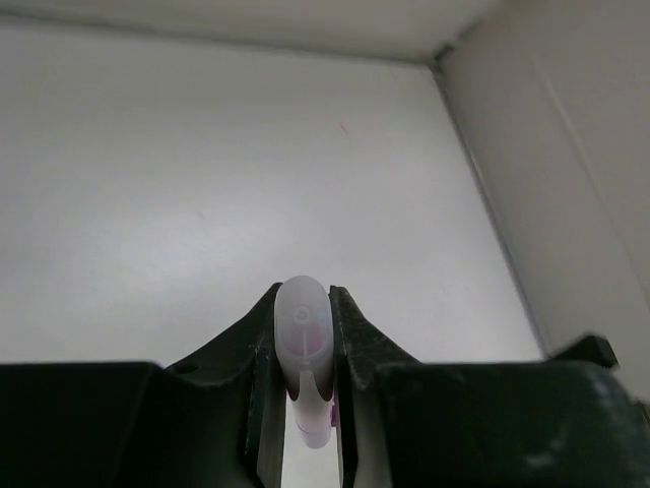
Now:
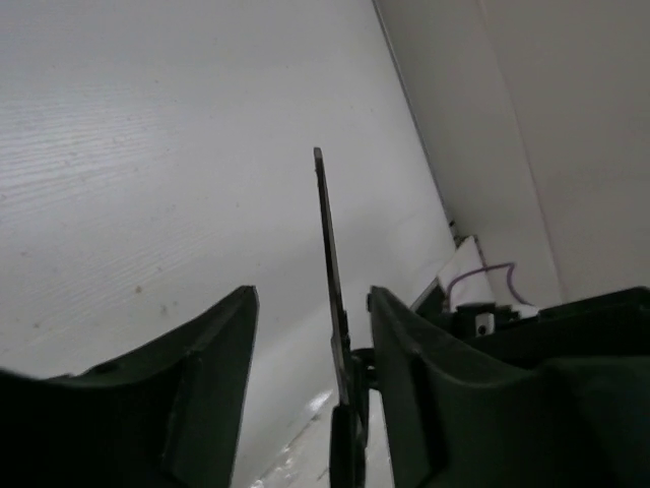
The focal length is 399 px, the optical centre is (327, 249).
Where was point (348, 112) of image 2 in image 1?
[432, 286]
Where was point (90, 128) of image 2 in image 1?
hidden
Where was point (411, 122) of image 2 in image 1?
[504, 279]
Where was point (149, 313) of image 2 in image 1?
out of view
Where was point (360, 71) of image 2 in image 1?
[447, 240]
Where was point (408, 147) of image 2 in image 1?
[499, 308]
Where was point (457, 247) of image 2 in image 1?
hidden
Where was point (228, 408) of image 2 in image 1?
on the gripper
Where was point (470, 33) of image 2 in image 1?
[569, 193]
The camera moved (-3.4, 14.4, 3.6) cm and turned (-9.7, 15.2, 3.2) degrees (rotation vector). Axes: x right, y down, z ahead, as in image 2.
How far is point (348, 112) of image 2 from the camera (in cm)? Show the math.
Same point in image 1: (432, 286)
Lens distortion: small
Corrected for the turn = (432, 286) rotated by (9.7, -15.2, -3.2) degrees = (324, 215)
Parallax in y = 215 - 112 = 103 px
Pixels from centre = 215 - 249 = -34 px
Depth = (focal length × move down - pixels from centre × move ahead) / parallax = (399 × 14.4 - (-34) × 3.6) / 103 = (5745.6 - (-122.4)) / 103 = 5868 / 103 = 57.0 cm
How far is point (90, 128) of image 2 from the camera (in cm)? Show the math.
Same point in image 1: hidden, so can't triangulate
Depth ≈ 30.6 cm
